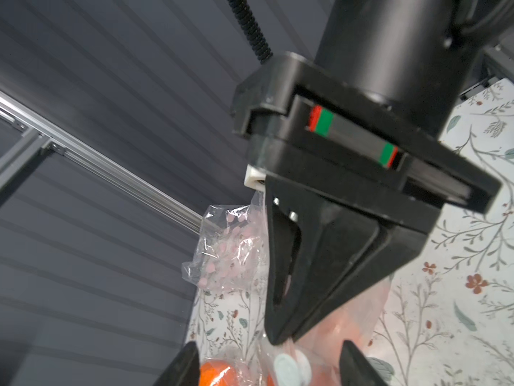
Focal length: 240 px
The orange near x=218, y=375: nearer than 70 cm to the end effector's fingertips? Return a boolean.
True
